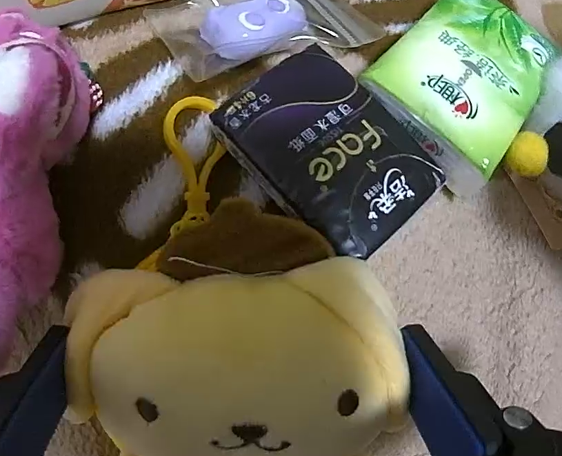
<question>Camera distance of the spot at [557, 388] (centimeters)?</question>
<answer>I'd estimate 13.1 cm.</answer>
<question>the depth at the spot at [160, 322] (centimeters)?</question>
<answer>Close to 9.2 cm.</answer>
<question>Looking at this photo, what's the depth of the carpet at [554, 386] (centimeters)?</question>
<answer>13.1 cm or so.</answer>
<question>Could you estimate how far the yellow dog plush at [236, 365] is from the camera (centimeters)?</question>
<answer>8.8 cm or so.</answer>
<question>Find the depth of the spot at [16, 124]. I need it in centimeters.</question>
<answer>Looks like 8.4 cm.</answer>
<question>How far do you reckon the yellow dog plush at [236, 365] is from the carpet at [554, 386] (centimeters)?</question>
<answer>Around 12.7 cm, point to point.</answer>
